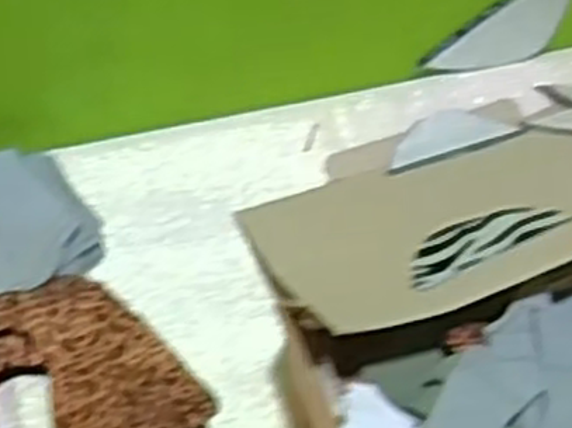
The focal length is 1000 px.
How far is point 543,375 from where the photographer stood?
590 mm

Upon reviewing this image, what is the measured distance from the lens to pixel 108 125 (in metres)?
0.720

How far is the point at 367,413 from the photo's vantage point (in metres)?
0.587

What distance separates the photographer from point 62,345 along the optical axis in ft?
2.022

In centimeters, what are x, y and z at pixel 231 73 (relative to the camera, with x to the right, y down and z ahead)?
(-3.8, -9.7, 71.7)

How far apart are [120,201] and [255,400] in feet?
0.580

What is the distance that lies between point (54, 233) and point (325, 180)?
194mm

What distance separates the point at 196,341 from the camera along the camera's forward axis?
65.0cm

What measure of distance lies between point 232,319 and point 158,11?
0.208m

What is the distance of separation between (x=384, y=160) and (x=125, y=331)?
0.231m

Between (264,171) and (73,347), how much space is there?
0.645 ft

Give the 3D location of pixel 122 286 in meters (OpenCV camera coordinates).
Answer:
(-0.108, 0.049, 0.668)

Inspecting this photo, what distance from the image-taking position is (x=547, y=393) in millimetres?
586

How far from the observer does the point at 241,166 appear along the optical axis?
0.730 metres

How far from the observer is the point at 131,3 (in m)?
0.665

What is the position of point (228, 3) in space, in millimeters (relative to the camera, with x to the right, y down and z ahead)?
(-37, -138, 682)

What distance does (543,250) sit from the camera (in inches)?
23.75
